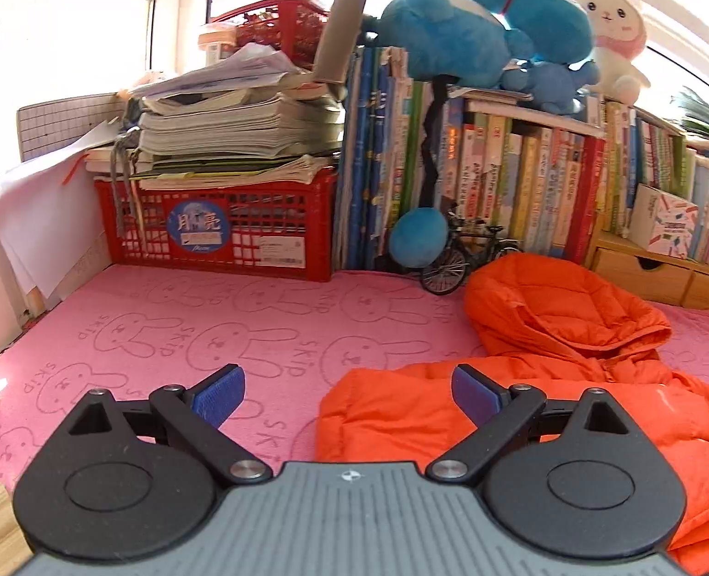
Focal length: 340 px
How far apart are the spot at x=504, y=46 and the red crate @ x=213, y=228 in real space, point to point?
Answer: 44.2 centimeters
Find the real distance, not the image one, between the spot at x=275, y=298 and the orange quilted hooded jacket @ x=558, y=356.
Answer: 29.9 centimeters
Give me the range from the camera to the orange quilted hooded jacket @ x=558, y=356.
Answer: 25.0 centimeters
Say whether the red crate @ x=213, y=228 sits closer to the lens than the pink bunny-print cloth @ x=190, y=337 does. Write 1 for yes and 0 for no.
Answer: 0
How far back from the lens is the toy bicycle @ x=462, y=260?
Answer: 39.9 centimeters
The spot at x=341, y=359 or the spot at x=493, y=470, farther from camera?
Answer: the spot at x=341, y=359
